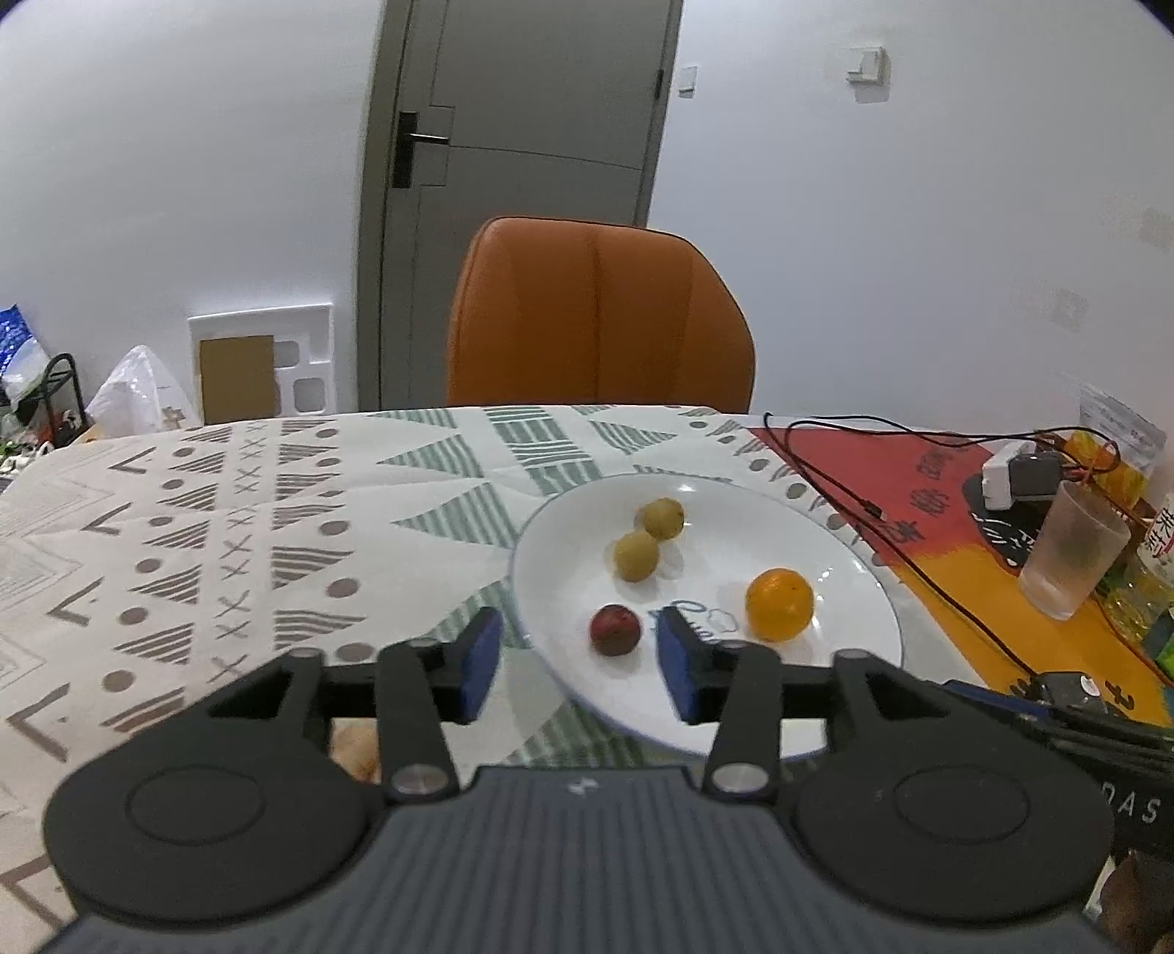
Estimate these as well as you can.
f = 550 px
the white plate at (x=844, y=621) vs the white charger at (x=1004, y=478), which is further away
I'd go with the white charger.
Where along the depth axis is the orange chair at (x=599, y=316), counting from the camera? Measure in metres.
0.75 metres.
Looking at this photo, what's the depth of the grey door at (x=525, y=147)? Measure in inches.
The grey door at (x=525, y=147) sits about 53 inches away.
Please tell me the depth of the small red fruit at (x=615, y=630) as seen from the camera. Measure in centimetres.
Its depth is about 25 centimetres.
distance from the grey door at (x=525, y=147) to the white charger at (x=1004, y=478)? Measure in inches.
roughly 58 inches
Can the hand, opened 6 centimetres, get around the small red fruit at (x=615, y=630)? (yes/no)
yes
